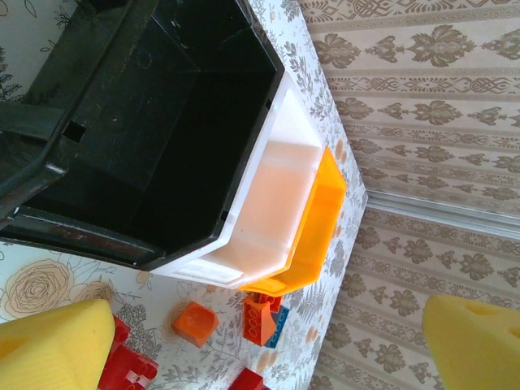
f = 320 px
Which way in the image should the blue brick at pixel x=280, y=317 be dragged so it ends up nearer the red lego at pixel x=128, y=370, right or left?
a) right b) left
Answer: b) left
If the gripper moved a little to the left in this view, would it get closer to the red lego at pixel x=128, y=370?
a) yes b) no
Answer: a) yes
